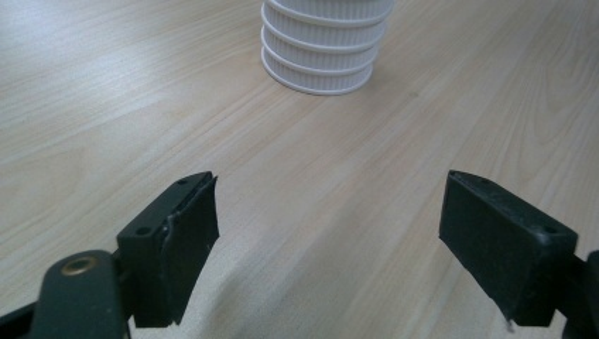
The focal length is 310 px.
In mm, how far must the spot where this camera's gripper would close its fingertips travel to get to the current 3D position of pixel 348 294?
46

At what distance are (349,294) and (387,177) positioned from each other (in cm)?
6.6

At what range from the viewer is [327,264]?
131 mm

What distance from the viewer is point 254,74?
0.203 metres

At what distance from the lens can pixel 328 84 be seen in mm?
190

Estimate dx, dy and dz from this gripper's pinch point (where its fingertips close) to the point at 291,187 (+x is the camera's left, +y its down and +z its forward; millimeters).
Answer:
(14, 1, 39)

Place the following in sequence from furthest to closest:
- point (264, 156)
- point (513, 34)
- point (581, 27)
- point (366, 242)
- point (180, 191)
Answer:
point (581, 27) > point (513, 34) > point (264, 156) > point (366, 242) > point (180, 191)

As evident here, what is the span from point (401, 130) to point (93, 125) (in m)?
0.173

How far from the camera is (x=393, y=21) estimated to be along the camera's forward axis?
0.268 m

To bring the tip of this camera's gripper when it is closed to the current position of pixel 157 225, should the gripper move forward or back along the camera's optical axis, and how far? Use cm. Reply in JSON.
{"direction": "back", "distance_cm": 4.9}

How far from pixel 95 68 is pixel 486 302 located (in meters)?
0.246

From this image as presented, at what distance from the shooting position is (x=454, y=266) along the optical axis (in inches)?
5.35

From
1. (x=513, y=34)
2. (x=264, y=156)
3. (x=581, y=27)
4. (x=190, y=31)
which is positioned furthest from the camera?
(x=581, y=27)

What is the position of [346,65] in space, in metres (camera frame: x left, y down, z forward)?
(-0.028, -0.062, 0.182)

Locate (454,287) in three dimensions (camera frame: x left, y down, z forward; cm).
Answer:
(-6.6, 5.0, 13.0)

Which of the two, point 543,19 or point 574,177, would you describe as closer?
point 574,177

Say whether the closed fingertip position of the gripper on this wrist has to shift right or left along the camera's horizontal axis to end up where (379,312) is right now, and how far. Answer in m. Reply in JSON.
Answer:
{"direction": "right", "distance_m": 0.022}

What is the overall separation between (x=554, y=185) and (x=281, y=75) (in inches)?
6.75

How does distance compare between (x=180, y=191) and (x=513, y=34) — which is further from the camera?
(x=513, y=34)

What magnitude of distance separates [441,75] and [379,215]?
0.137 metres

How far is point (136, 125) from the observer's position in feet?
0.544

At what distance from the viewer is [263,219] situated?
0.461 feet

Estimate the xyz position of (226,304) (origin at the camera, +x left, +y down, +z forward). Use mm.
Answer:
(28, 52, 117)

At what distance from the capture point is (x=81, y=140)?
156mm

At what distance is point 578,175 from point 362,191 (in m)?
0.134

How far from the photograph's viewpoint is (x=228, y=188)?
0.148 metres

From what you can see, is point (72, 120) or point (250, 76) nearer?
point (72, 120)
